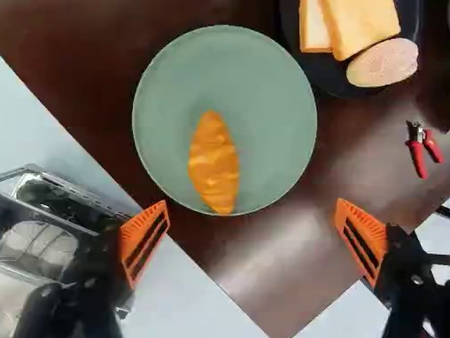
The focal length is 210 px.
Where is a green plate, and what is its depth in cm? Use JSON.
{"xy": [228, 70], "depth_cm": 29.4}
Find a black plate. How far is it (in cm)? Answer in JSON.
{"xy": [324, 71], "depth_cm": 33.3}
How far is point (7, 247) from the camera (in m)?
0.542
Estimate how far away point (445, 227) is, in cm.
150.2
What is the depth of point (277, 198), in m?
0.334
